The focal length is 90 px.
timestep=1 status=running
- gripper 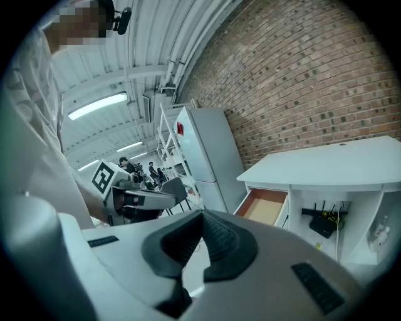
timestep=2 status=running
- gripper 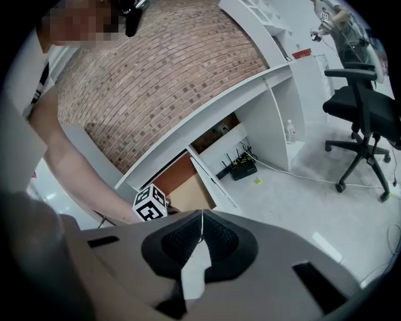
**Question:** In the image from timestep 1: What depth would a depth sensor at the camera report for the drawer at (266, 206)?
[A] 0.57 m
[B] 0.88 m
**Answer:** A

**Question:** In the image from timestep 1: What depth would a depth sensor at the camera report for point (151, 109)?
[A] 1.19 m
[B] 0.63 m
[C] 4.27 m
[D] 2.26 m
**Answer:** D

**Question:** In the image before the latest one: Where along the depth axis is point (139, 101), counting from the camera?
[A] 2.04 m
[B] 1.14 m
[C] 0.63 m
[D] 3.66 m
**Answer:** A

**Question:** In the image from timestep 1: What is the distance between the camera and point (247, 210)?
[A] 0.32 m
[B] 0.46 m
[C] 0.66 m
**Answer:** C

